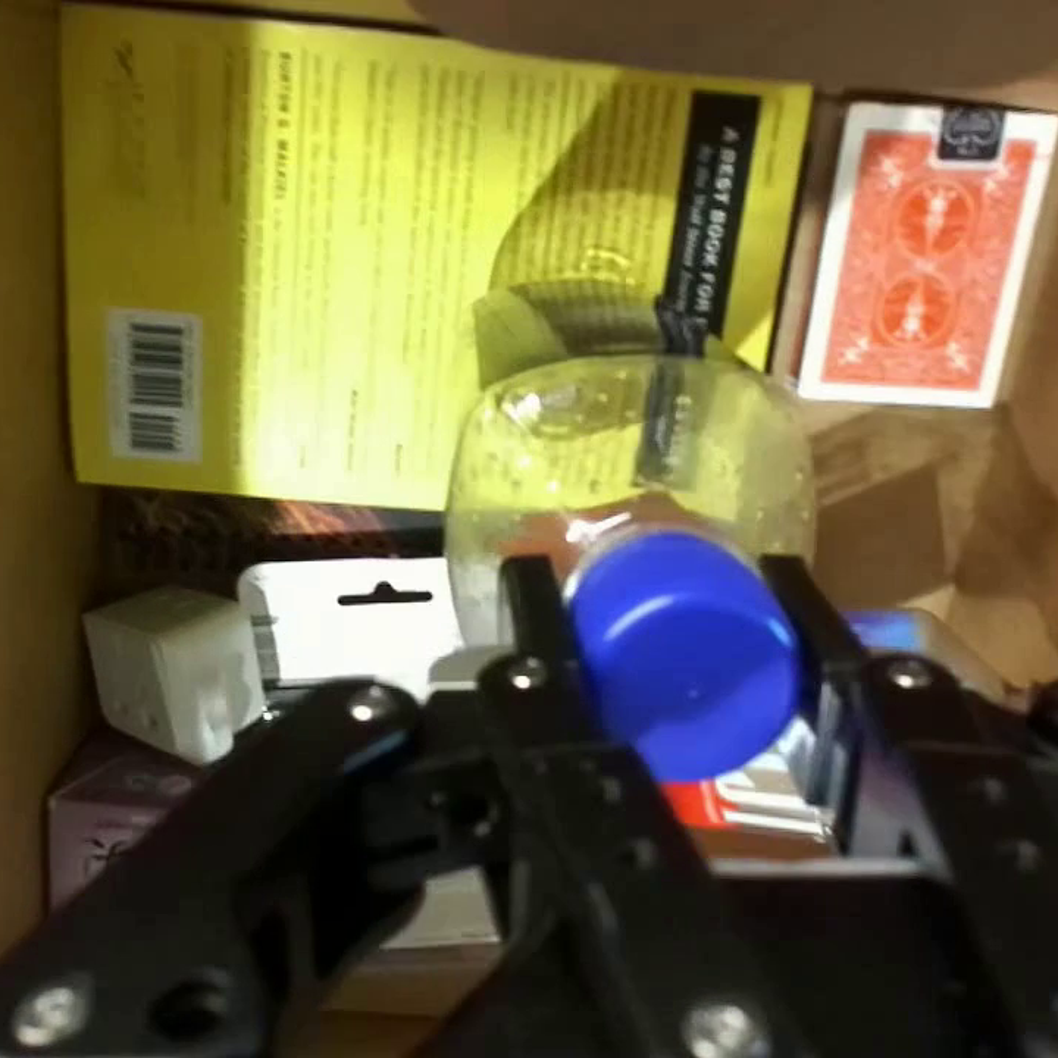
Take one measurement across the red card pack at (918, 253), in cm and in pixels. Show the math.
Actual size ≈ 6.8 cm
Endpoints: (823, 237), (1027, 273)
Apparent size = √((1027 − 823)² + (273 − 237)²) = 207 px
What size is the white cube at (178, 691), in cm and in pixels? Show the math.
Actual size ≈ 6.0 cm
Endpoints: (159, 587), (192, 762)
Apparent size = √((192 − 159)² + (762 − 587)²) = 178 px
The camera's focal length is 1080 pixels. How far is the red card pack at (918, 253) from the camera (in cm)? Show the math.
Depth = focal length × actual size / apparent size = 1080 × 6.8 / 207 = 35.5 cm
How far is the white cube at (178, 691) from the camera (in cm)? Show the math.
Depth = focal length × actual size / apparent size = 1080 × 6.0 / 178 = 36.4 cm
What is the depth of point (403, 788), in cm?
11.5
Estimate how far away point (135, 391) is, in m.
0.326
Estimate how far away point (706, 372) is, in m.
0.186
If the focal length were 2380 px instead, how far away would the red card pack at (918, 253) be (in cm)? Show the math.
Depth = focal length × actual size / apparent size = 2380 × 6.8 / 207 = 78.2 cm
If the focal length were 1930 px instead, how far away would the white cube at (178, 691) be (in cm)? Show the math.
Depth = focal length × actual size / apparent size = 1930 × 6.0 / 178 = 65.1 cm
